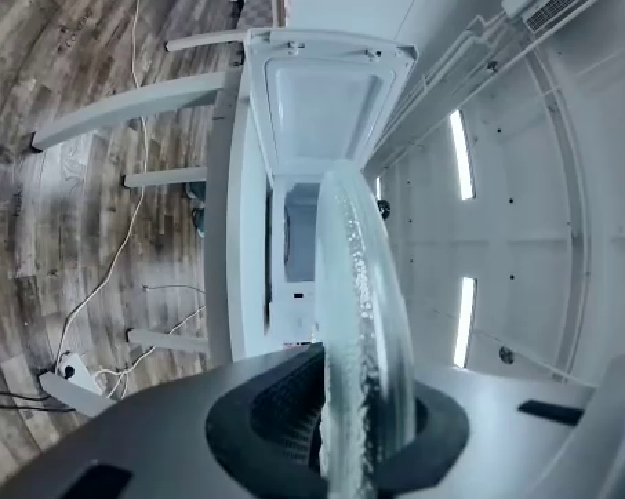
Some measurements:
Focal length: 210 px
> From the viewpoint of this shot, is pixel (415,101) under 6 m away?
Yes.
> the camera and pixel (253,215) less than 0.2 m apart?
No.
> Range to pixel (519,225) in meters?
1.85 m.
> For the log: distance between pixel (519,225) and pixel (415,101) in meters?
2.59 m.
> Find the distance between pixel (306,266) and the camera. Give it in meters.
0.77 m.
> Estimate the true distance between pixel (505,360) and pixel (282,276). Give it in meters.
2.46 m.
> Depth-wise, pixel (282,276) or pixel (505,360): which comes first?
Pixel (282,276).
